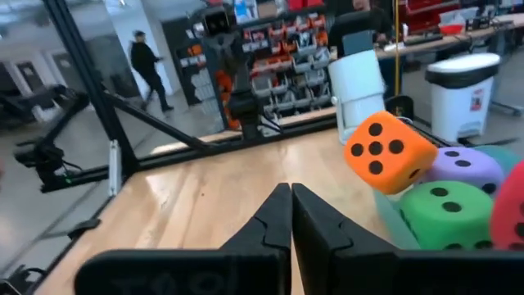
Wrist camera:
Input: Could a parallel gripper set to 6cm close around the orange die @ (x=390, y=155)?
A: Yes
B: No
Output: B
